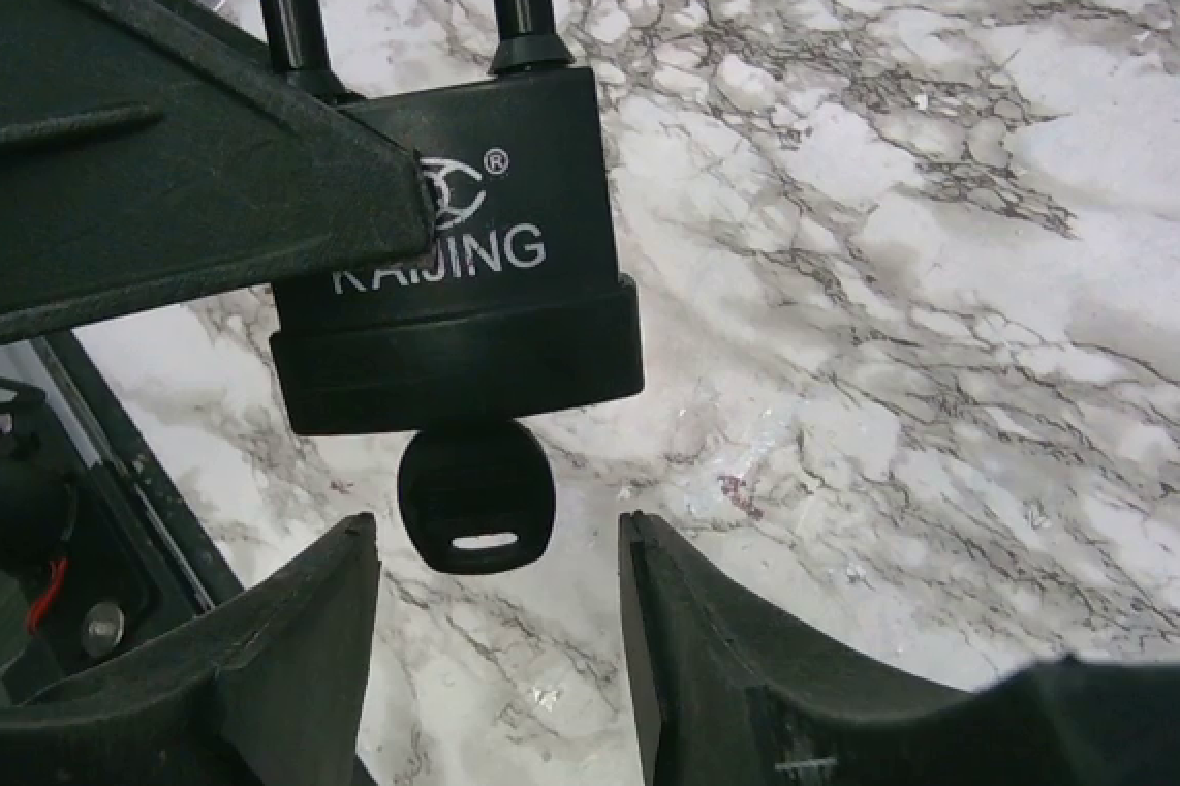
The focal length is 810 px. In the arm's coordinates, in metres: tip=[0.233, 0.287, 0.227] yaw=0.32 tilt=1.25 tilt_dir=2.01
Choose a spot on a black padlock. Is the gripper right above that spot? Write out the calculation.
Black padlock: pixel (511, 321)
Going straight down, the gripper lands at: (501, 532)
Offset right in the picture ≈ 0.019 m
Offset up in the picture ≈ 0.019 m
Picture right, in the arm's axes = (cos(yaw), sin(yaw)) = (cos(0.32), sin(0.32)) = (0.949, 0.315)
Picture up, in the arm's axes = (-sin(yaw), cos(yaw)) = (-0.315, 0.949)
Move = offset right × picture right + offset up × picture up = 0.019 × (0.949, 0.315) + 0.019 × (-0.315, 0.949) = (0.012, 0.024) m
Target = tip + move = (0.233, 0.287) + (0.012, 0.024) = (0.245, 0.311) m
Distance to move = √(0.012² + 0.024²) = 0.027 m
Lined up (within 0.02 m)? 0.027 ≥ 0.02, so no
